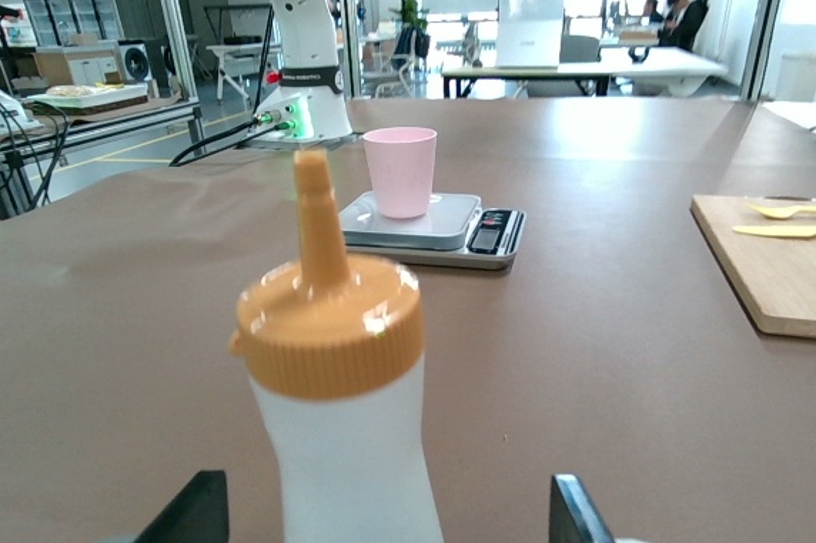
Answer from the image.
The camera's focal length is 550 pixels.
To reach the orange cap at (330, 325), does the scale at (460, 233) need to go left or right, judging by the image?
Left
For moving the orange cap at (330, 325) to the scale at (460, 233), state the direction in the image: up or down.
Up
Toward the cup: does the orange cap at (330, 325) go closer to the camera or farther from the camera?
Farther
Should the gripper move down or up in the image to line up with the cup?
Up
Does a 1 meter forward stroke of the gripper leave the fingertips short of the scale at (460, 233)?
No
